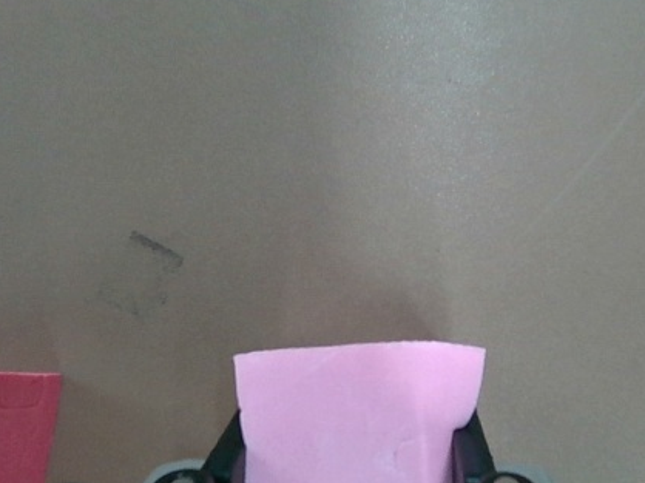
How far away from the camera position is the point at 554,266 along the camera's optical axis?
0.651ft

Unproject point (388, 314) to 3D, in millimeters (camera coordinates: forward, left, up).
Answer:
(202, -22, -24)

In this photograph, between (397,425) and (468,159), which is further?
(468,159)

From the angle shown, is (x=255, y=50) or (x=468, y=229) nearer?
(x=468, y=229)

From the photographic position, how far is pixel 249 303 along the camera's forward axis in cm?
20.8

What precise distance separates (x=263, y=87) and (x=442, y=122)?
68 mm

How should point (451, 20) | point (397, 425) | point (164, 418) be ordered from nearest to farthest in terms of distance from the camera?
point (397, 425)
point (164, 418)
point (451, 20)

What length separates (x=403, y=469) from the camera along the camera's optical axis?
13.8cm

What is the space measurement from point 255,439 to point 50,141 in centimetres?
14.6

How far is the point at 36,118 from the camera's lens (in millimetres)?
233

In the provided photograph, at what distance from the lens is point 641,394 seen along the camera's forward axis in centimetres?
18.6

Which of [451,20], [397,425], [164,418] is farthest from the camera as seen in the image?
[451,20]

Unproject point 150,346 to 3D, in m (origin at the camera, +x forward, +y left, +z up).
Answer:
(0.208, 0.057, -0.035)

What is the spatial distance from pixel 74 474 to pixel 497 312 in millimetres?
146

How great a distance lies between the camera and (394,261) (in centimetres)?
20.5

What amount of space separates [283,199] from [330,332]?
0.163 ft

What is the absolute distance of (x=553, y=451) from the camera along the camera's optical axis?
0.185 m

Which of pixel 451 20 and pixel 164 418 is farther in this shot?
pixel 451 20

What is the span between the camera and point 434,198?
0.685 feet

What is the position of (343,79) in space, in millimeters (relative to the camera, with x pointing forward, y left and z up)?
(223, -8, 61)

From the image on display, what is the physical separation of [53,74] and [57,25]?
0.021 metres

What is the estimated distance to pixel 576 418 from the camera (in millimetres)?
187

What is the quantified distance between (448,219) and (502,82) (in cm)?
5.7
